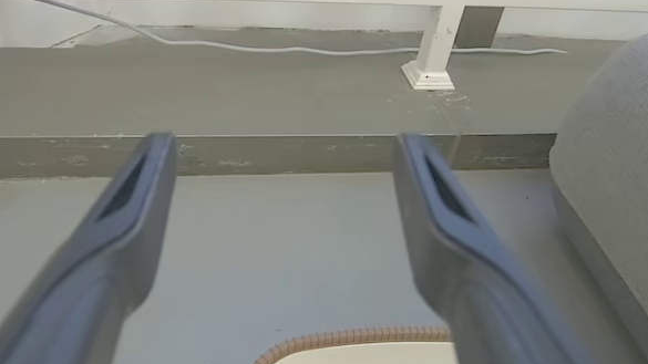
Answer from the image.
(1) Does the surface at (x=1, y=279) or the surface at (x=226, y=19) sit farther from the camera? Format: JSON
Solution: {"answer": "surface at (x=226, y=19)"}
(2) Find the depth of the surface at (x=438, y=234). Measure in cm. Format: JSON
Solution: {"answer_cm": 8.4}
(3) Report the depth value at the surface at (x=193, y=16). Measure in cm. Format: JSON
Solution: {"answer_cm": 99.4}
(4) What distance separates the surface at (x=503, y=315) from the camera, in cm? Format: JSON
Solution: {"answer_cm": 7.2}
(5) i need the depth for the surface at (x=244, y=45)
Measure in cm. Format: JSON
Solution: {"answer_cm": 95.2}
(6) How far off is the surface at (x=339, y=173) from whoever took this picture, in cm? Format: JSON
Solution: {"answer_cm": 83.6}
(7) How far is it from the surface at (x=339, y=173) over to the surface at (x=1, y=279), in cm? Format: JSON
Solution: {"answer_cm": 47.9}
